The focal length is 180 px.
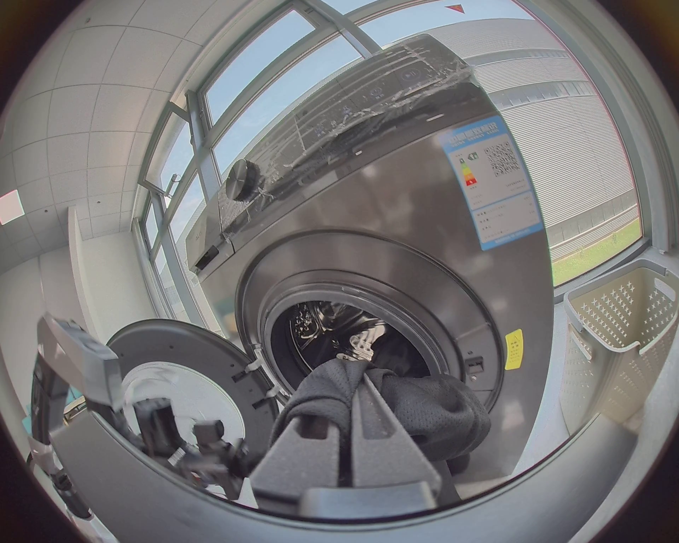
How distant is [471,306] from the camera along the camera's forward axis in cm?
15.9

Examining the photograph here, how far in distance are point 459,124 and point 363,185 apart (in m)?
0.108

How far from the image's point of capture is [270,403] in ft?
1.092

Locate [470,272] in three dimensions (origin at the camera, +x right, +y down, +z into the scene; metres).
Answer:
(0.122, 0.001, 0.150)

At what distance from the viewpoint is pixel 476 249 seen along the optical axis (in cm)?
14.2

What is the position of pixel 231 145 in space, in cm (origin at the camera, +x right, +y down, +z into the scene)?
(-92.1, -105.8, 121.2)

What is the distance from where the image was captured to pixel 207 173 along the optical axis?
1240 mm

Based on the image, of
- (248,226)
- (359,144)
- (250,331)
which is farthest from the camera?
(250,331)

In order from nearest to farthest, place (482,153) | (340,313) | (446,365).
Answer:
(482,153) → (446,365) → (340,313)

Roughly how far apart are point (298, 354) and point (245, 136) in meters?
1.586

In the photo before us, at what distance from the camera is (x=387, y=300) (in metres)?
0.201

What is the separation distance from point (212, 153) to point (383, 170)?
1.950 m

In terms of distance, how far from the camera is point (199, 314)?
2.017 m

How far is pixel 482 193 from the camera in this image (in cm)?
12.6

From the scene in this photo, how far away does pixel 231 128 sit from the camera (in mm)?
1173

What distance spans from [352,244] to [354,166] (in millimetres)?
80

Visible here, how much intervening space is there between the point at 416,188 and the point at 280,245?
178mm

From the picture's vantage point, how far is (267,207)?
0.721ft

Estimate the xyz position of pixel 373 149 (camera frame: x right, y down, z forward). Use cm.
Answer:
(3.2, -11.5, 15.2)

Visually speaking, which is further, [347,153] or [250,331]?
[250,331]

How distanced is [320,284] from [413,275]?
11.3 cm

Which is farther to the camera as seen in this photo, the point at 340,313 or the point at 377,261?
the point at 340,313
